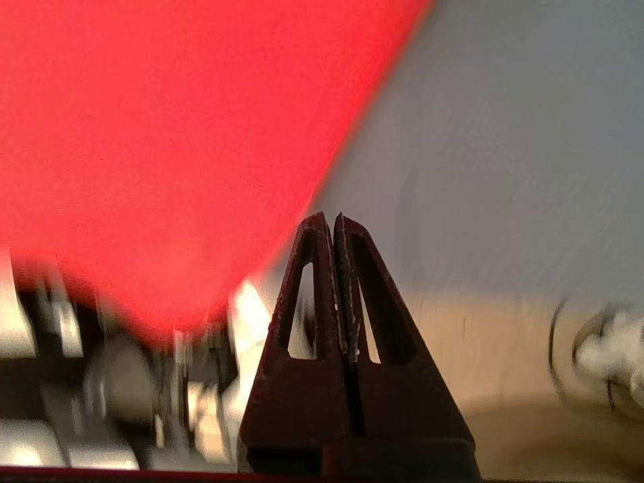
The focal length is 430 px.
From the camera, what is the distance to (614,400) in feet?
3.510

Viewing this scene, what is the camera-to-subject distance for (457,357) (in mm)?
1040

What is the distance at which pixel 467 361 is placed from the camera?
104.5 cm

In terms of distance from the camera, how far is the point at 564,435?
1.137 metres

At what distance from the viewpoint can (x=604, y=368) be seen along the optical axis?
3.311ft

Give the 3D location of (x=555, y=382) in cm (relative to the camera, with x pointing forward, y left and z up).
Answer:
(105.5, -55.4, -33.7)

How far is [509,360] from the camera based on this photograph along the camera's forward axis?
1032 millimetres

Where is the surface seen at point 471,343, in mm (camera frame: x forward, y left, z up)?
(1015, -342, -236)

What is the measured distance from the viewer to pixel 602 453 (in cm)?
112.7

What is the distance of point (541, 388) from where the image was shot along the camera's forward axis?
107.1 centimetres

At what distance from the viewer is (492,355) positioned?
102.9 centimetres

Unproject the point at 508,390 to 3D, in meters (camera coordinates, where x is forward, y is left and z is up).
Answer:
(1.084, -0.455, -0.367)
